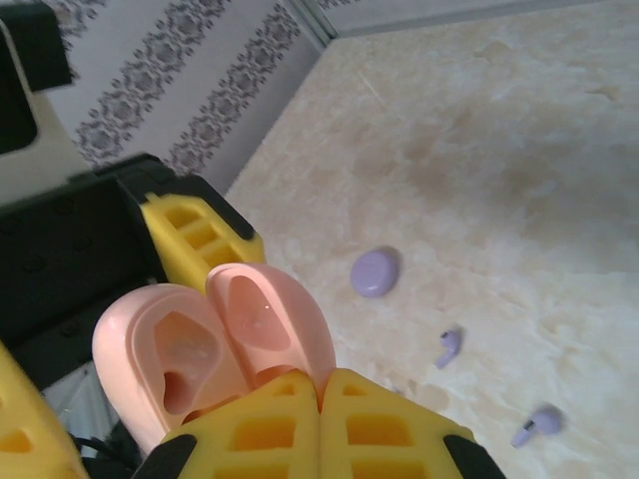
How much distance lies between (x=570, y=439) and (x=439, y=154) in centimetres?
29.2

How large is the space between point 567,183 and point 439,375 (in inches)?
7.63

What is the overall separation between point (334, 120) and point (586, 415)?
19.13 inches

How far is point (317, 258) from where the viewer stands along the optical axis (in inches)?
18.84

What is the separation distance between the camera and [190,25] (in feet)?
2.16

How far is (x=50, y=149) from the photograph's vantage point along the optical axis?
0.448 feet

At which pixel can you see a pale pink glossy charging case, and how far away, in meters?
(211, 344), 0.090 meters

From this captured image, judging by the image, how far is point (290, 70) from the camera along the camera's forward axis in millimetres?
786

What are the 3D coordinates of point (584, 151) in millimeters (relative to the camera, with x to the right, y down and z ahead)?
(226, -79, 331)

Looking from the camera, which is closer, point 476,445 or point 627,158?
point 476,445

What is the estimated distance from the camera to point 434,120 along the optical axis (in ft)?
1.52

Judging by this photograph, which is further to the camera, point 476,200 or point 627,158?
point 476,200

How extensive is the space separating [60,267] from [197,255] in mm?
54

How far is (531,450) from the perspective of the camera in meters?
0.26

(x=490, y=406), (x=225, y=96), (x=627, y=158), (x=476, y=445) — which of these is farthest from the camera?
(x=225, y=96)

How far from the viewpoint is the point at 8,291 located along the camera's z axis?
0.12 metres

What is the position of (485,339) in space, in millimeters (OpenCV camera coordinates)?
(132, 76, 310)

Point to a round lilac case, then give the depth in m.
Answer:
[375,271], 0.390 m

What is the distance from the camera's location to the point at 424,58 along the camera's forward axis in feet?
1.75
